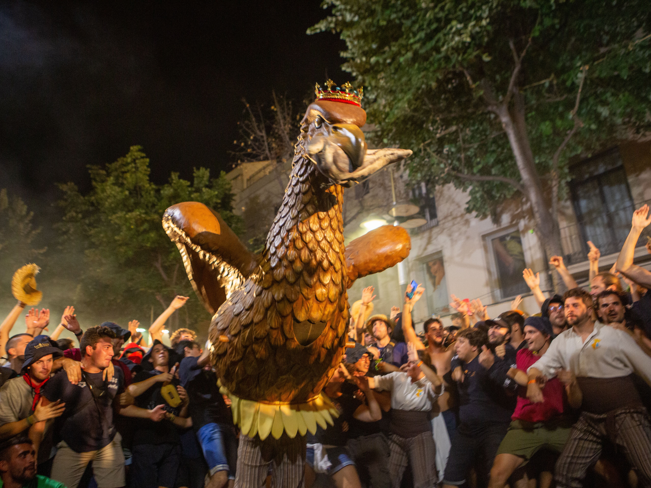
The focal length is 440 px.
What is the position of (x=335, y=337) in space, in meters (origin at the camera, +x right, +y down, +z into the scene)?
(0.04, 0.40, 1.92)

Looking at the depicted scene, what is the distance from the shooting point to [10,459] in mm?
3058

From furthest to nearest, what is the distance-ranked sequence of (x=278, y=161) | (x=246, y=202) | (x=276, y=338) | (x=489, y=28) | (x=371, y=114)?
(x=246, y=202) > (x=278, y=161) > (x=371, y=114) > (x=489, y=28) > (x=276, y=338)

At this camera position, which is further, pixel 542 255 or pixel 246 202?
pixel 246 202

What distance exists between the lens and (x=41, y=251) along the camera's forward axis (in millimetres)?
13630

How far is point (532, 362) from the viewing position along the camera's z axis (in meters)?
3.52

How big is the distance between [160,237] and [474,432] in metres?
11.7

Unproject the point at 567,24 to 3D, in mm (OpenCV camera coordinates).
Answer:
(4566, -4153, 8355)

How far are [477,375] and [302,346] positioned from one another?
8.34 ft

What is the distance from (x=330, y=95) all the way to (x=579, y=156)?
11241mm

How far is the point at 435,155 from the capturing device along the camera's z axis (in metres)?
9.48

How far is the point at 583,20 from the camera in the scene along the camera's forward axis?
8.02 metres

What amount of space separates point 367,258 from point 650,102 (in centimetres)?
859

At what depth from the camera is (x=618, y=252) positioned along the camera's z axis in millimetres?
10342

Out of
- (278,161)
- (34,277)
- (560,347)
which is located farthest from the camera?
(278,161)

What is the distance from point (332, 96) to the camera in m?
1.90

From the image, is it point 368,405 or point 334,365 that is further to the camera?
point 368,405

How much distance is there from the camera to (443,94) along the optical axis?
9.41 metres

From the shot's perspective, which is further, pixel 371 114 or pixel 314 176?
pixel 371 114

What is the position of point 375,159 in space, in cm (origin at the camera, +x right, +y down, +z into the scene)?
(19, -33, 171)

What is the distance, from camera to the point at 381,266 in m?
2.26

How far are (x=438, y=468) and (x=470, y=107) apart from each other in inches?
293

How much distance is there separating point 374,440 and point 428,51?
22.2 ft
